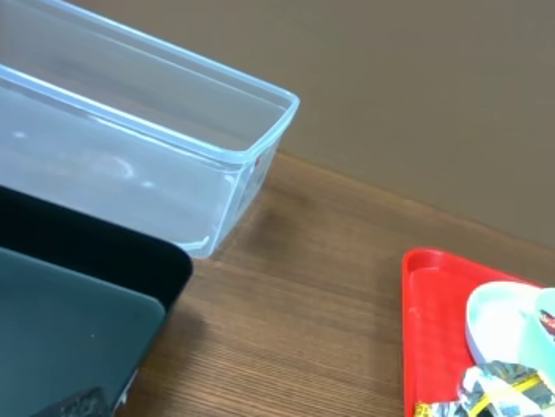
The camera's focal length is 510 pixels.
(1) distance camera point x=213, y=266
(in cm)
Solution: 40.2 centimeters
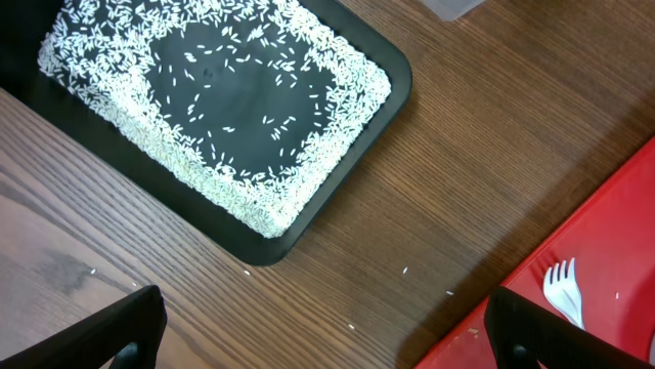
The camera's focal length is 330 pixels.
(2) distance camera point x=572, y=122
(in cm)
Solution: 25.3 centimeters
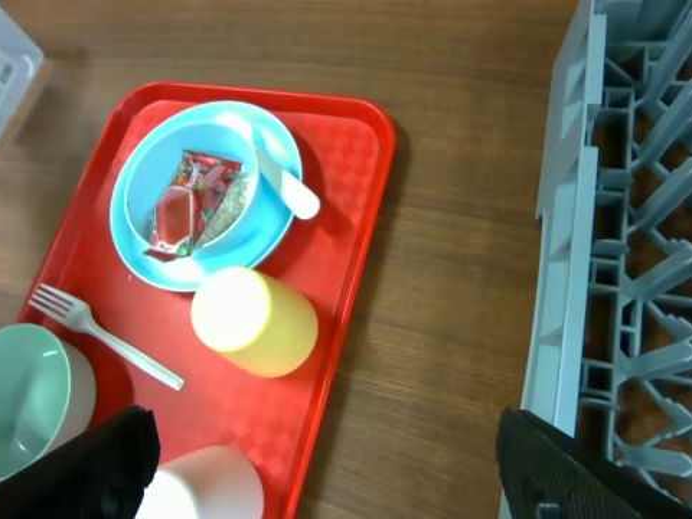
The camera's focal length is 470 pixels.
(3) distance camera point x=326, y=352
(in cm)
Solution: 35.7 centimeters
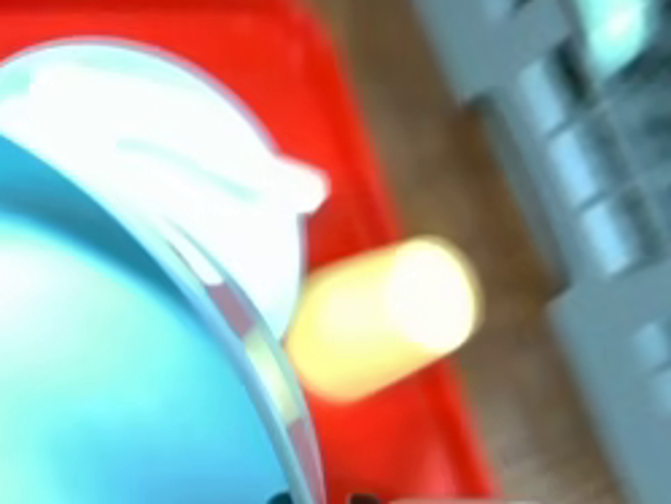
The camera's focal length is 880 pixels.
(4) distance camera point x=613, y=68
(in cm)
Solution: 57.0 centimeters
